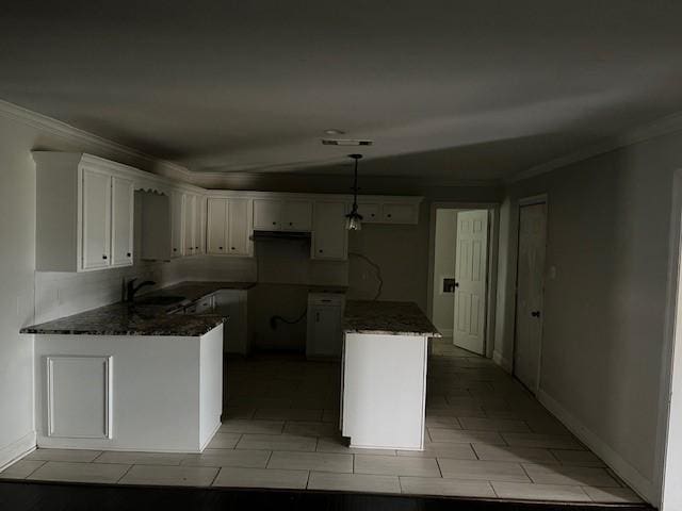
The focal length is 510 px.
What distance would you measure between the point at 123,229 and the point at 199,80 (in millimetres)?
2117

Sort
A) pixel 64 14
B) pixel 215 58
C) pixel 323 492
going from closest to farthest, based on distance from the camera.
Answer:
1. pixel 64 14
2. pixel 215 58
3. pixel 323 492

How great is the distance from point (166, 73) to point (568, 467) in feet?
12.1

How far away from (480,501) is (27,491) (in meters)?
2.81

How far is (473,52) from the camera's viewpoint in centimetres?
216

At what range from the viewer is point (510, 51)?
7.01 feet

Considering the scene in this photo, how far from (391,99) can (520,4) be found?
129 cm

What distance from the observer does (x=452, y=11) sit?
5.78ft

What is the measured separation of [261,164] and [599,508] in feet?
15.1

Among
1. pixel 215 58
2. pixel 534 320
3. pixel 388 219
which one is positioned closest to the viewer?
pixel 215 58

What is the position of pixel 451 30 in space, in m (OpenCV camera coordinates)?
(0.42, -0.86, 1.93)

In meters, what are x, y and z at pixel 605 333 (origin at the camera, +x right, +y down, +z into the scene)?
(2.00, 0.59, 3.84)

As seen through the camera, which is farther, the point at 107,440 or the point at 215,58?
the point at 107,440

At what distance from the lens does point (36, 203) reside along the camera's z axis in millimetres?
3648

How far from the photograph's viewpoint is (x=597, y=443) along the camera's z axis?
391 cm

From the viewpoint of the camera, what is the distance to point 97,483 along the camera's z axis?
3.25m

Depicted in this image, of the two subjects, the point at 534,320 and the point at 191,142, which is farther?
the point at 534,320

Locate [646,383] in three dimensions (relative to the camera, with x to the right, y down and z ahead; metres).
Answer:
(1.97, 0.83, 3.29)

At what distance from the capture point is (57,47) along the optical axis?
224 centimetres

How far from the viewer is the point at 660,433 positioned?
310cm

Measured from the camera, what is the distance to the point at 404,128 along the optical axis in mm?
3742

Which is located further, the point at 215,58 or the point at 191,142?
the point at 191,142

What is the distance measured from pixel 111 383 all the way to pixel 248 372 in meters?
2.37
